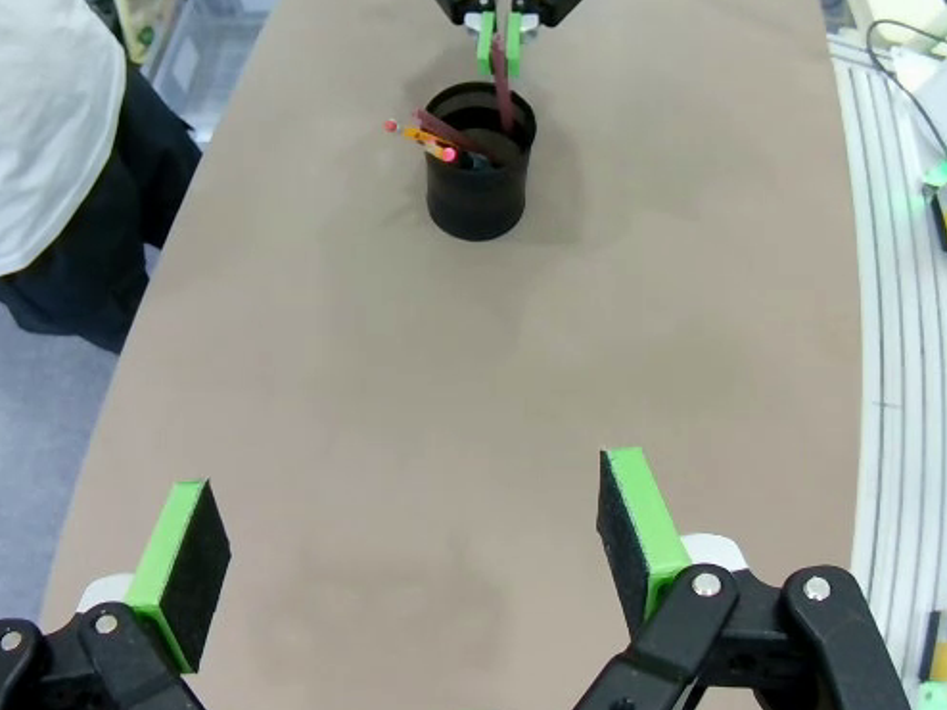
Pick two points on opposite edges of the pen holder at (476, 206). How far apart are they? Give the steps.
Actual size ~ 12.3 cm
Edges: (477, 241), (483, 83)
Apparent size = sqrt((483 - 477)**2 + (241 - 83)**2) = 158 px
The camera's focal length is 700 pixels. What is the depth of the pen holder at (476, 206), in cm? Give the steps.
Distance = focal length * actual size / apparent size = 700 * 12.3 / 158 = 54.5 cm
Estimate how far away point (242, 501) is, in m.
0.485
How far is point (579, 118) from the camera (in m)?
0.599
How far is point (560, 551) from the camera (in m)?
0.453
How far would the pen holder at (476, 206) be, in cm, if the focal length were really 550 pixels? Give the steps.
Distance = focal length * actual size / apparent size = 550 * 12.3 / 158 = 42.8 cm
